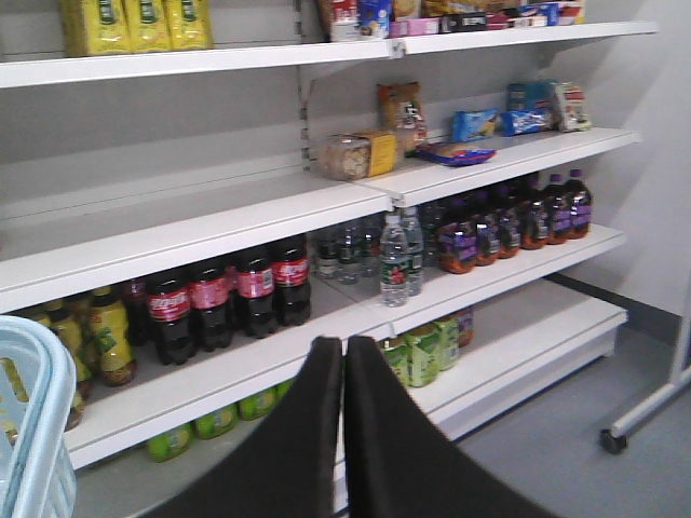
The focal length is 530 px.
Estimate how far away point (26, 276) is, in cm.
79.3
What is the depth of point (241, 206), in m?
1.07
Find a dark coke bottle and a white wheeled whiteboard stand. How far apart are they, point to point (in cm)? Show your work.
Dark coke bottle: at (288, 253), depth ≈ 113.7 cm
White wheeled whiteboard stand: at (612, 437), depth ≈ 134.1 cm
Gap in the image plane ≈ 91.4 cm
Depth gap = 134.1 − 113.7 = 20.4 cm
Distance = √(gap in the image plane² + depth gap²) = √(91.4² + 20.4²) = 93.6 cm
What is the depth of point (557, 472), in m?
1.31
